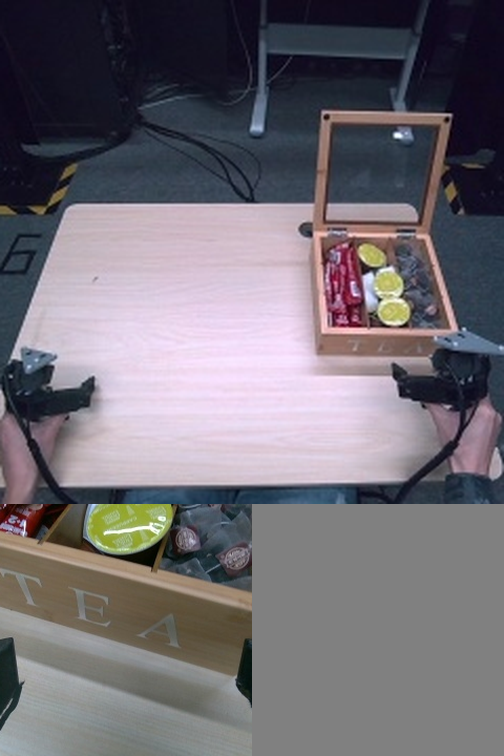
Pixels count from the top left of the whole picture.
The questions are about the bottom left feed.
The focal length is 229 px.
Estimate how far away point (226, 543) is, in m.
0.171
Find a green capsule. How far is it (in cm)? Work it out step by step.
Location: (128, 525)
Edges: (83, 530), (168, 530)
Size in the image = 168 - 83 = 85 px
Physical size ~ 5.4 cm
Depth = focal length * physical size / size in the image = 229 * 5.4 / 85 = 14.5 cm
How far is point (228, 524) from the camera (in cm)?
17.4
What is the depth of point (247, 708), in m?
0.163
